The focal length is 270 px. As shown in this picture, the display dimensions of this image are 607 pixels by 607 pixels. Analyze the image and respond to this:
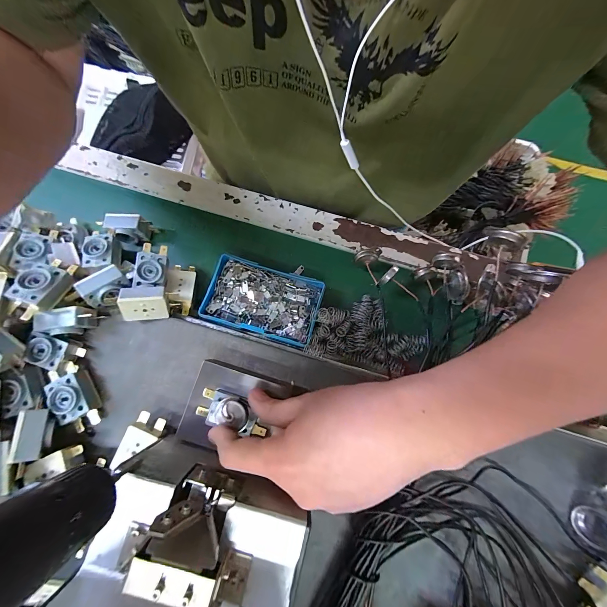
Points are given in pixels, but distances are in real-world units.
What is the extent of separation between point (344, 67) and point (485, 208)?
0.644m

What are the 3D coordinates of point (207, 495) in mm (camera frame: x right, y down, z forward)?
(-62, 123, 174)

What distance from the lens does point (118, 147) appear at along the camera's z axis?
504 millimetres

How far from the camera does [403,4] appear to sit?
15.6 cm

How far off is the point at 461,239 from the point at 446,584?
2.131 feet

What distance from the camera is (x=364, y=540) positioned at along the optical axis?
0.216 metres

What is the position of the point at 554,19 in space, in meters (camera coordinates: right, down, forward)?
(0.135, -0.153, 0.146)

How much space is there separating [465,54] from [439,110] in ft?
0.128

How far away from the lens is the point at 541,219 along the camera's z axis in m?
0.619

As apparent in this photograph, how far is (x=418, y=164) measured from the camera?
0.893 feet

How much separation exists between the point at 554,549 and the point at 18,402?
0.479m

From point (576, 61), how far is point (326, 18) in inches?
5.93

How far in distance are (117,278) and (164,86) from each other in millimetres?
203

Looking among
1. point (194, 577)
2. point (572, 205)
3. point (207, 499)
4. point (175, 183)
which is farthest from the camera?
point (572, 205)

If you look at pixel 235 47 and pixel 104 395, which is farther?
pixel 104 395

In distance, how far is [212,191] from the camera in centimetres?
32.4

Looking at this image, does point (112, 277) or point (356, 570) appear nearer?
point (356, 570)

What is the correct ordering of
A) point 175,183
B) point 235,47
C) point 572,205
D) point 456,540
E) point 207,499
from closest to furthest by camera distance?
point 207,499 → point 235,47 → point 456,540 → point 175,183 → point 572,205

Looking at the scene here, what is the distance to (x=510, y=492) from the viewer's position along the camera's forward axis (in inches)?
9.64

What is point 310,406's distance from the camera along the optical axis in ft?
0.576

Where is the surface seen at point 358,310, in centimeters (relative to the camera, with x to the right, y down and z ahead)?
(5.8, 0.7, 28.9)

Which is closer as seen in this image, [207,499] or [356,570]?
[207,499]

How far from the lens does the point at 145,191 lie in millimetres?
322
